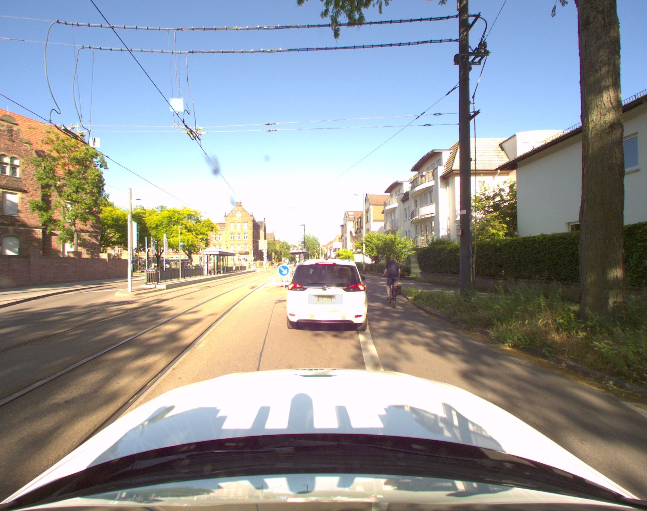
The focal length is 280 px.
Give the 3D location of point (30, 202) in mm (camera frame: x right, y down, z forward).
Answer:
(-29805, -5309, 27453)

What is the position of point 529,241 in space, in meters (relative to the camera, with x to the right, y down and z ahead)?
(7.22, -0.46, 10.36)

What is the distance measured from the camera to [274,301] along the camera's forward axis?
11.2m

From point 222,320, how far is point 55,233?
39.2 meters

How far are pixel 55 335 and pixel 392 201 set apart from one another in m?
39.1

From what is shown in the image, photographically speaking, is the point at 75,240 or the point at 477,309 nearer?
the point at 477,309

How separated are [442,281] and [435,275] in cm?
87

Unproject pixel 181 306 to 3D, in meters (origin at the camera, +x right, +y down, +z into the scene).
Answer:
(-5.19, 1.85, 10.06)

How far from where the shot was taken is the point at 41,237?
104 ft

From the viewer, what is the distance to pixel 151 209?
59072mm

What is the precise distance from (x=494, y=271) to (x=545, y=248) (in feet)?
8.67

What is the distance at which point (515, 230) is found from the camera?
1721 cm

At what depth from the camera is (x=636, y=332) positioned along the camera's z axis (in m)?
4.24

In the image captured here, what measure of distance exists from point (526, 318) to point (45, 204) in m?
46.1

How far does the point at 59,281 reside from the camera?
2172 cm

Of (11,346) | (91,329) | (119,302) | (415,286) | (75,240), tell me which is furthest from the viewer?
(75,240)

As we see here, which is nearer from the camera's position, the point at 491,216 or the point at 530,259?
the point at 530,259

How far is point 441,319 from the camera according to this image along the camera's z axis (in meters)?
7.86

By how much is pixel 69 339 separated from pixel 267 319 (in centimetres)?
430

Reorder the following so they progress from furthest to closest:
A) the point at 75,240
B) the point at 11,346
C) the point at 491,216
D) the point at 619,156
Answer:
1. the point at 75,240
2. the point at 491,216
3. the point at 11,346
4. the point at 619,156

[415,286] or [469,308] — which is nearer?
[469,308]

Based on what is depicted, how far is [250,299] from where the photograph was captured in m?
12.1

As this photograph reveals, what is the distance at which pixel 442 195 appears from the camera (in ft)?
83.2
